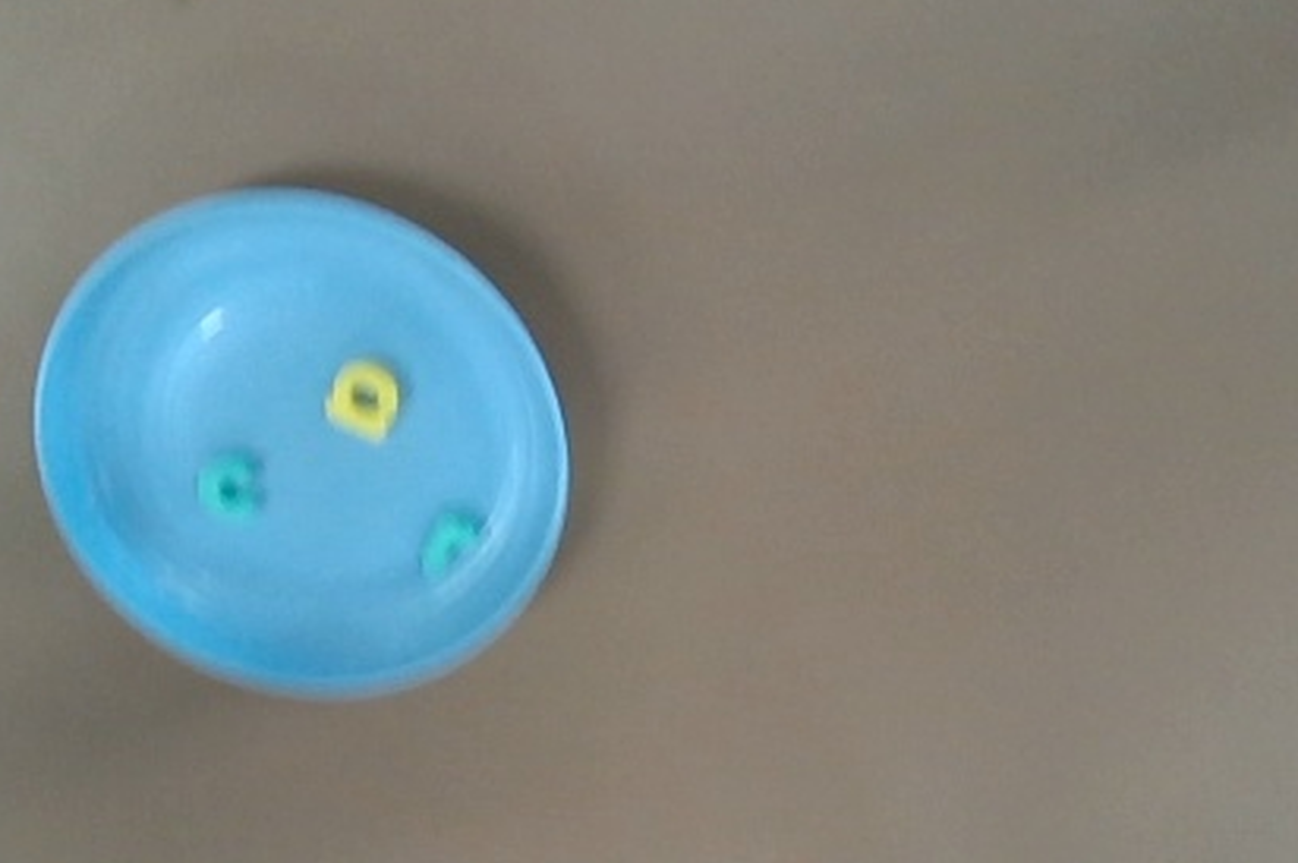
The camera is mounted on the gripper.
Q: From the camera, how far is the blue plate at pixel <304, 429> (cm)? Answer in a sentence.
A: The depth of the blue plate at pixel <304, 429> is 46.7 centimetres.
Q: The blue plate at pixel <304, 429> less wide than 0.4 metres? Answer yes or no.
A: Yes.
